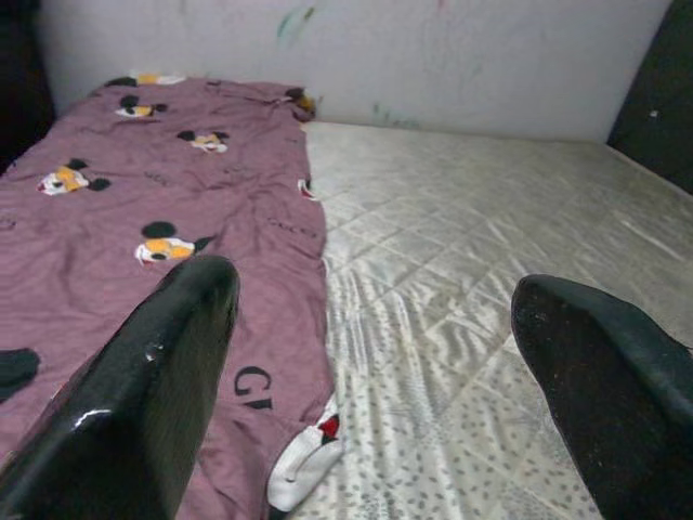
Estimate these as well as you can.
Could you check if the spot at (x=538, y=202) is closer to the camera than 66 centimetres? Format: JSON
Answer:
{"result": false}
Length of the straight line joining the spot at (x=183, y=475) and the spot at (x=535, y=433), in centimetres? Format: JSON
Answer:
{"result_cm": 55.4}
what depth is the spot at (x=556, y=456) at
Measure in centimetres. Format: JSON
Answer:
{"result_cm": 50.9}
